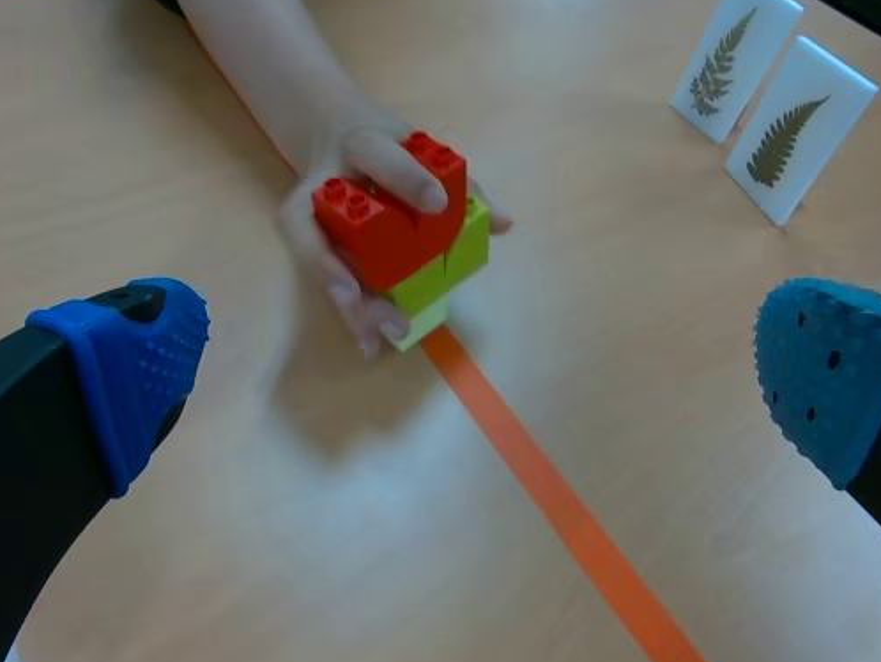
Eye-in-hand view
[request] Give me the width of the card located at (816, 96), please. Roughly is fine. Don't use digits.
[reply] six centimetres
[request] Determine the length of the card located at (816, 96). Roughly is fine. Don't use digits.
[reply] ten centimetres
